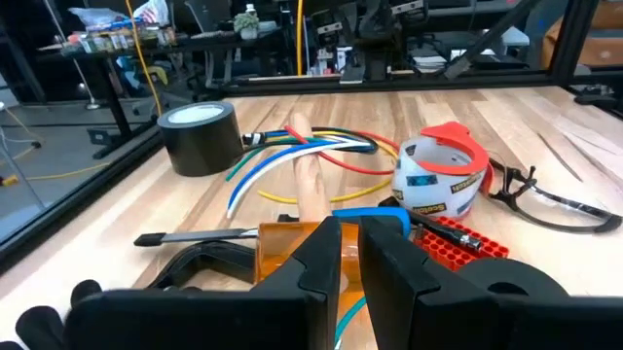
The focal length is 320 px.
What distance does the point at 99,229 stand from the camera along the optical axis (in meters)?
0.354

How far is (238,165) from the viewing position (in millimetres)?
458

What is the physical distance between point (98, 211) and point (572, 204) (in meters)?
0.532

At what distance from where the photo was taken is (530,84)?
0.646 meters

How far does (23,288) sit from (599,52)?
185.5 centimetres

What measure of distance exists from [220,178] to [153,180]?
0.330 feet

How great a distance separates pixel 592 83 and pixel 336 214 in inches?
26.47

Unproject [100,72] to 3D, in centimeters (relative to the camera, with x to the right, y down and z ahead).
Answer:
(-170.1, -84.4, 248.1)

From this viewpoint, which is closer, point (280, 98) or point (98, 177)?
point (98, 177)

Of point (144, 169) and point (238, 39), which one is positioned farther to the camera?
point (238, 39)

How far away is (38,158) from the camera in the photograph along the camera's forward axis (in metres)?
2.617

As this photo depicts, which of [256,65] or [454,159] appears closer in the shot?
[454,159]

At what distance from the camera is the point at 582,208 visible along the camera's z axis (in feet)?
1.005

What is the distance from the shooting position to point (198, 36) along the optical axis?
6.503ft

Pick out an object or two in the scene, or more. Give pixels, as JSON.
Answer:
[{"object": "glasses", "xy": [545, 198]}]

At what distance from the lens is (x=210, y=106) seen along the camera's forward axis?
1.571 feet

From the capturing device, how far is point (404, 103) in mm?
623

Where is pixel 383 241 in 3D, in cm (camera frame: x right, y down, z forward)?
(1.8, 1.7, 8.2)
